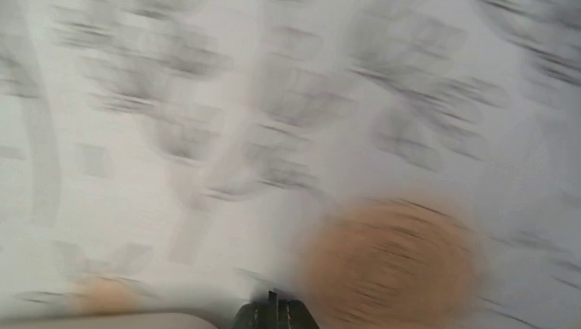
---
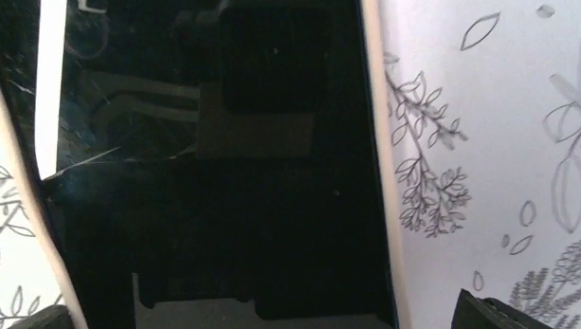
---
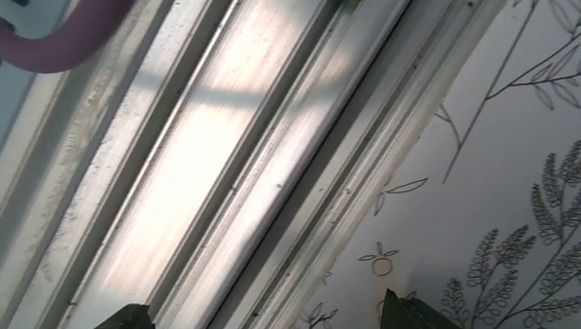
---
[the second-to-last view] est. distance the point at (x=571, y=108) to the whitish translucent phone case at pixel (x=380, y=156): 4.7 centimeters
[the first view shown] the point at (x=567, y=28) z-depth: 7.2 centimeters
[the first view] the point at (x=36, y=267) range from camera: 9.3 centimeters
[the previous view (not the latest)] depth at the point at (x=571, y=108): 10.0 centimeters
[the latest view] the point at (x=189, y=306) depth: 13.0 centimeters
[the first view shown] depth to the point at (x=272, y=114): 7.9 centimeters
